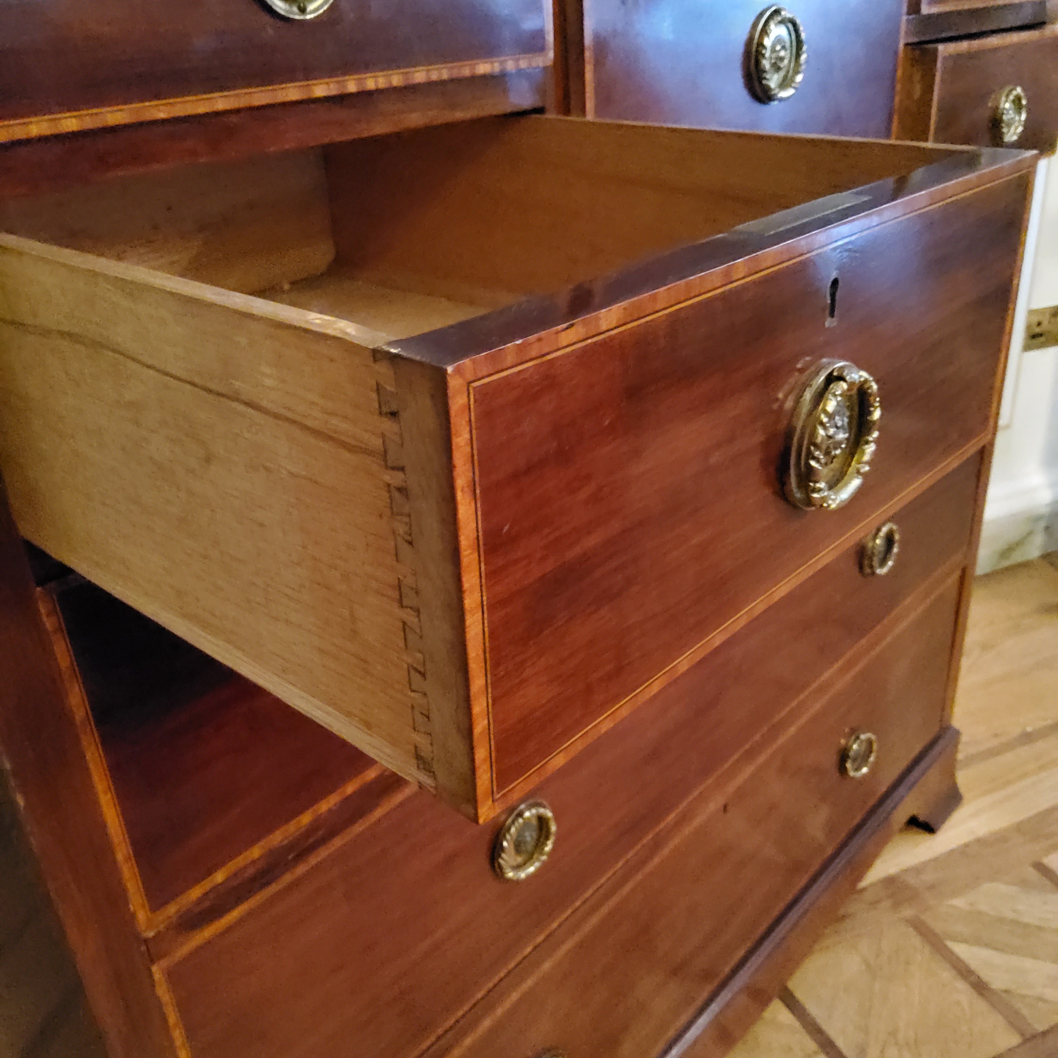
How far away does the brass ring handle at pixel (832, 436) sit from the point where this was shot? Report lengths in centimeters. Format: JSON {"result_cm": 83.8}
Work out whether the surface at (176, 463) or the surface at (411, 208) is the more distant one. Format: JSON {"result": "surface at (411, 208)"}
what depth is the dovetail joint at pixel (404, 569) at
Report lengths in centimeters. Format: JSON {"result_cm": 67.8}
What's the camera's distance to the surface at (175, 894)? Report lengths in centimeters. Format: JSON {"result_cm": 88.0}
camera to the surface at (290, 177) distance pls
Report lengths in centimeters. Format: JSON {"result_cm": 117.1}
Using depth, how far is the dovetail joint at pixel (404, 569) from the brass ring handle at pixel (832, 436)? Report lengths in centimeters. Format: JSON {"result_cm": 27.3}
